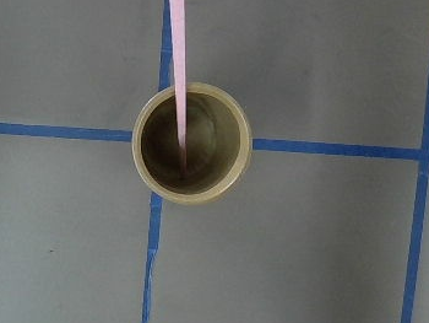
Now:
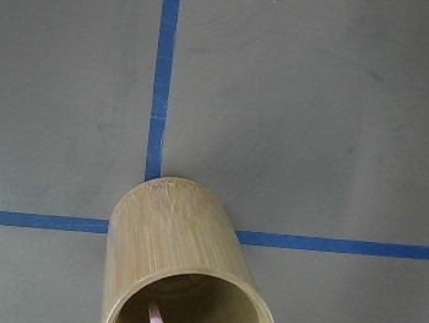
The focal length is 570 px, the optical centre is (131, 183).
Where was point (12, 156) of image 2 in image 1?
[63, 83]
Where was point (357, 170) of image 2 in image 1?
[312, 86]
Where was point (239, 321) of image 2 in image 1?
[229, 155]
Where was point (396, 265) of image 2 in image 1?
[352, 162]
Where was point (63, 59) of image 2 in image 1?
[99, 12]
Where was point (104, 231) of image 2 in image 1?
[130, 141]
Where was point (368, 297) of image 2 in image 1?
[334, 190]
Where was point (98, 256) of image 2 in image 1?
[125, 161]
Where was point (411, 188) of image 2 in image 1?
[354, 99]
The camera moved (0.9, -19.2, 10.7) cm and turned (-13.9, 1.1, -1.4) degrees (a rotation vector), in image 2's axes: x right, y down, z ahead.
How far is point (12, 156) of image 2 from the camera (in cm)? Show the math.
Match in image 1: (63, 83)
Lens distortion: small
Without the rotation = (63, 83) rotated by (13.9, -1.1, 1.4) degrees = (51, -71)
Disparity in y = -71 - 156 = -227 px
Pixels from centre = -71 - 183 = -254 px
Depth = (focal length × move down - pixels from centre × move ahead) / disparity = (570 × (-19.2) - (-254) × 10.7) / (-227) = (-10944 - (-2717.8)) / (-227) = -8226.2 / (-227) = 36.2 cm
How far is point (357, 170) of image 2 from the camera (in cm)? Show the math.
Match in image 1: (312, 86)
Lens distortion: small
Without the rotation = (312, 86) rotated by (13.9, -1.1, 1.4) degrees = (317, -60)
Disparity in y = -60 - 170 = -230 px
Pixels from centre = -60 - 183 = -243 px
Depth = (focal length × move down - pixels from centre × move ahead) / disparity = (570 × (-19.2) - (-243) × 10.7) / (-230) = (-10944 - (-2600.1)) / (-230) = -8343.9 / (-230) = 36.3 cm
